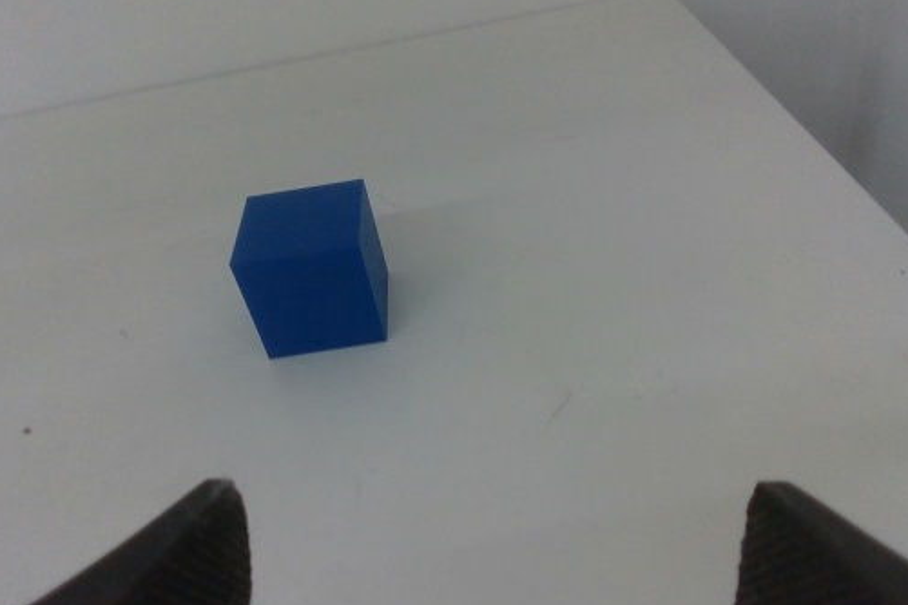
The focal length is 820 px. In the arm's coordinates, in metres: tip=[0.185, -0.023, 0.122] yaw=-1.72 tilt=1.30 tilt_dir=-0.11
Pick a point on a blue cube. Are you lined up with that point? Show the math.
Blue cube: pixel (309, 272)
Going straight down, the gripper lands: below the image
Error right in the image ≈ -0.071 m
Error up in the image ≈ 0.190 m
Image right, in the arm's axes = (cos(yaw), sin(yaw)) = (cos(-1.72), sin(-1.72)) = (-0.149, -0.989)
Image up, in the arm's axes = (-sin(yaw), cos(yaw)) = (0.989, -0.149)
Move = error right × image right + error up × image up = -0.071 × (-0.149, -0.989) + 0.190 × (0.989, -0.149) = (0.198, 0.042) m
Target = tip + move = (0.185, -0.023) + (0.198, 0.042) = (0.383, 0.019) m
Distance to move = √(0.198² + 0.042²) = 0.202 m
Lined up (within 0.02 m)? 0.202 ≥ 0.02, so no
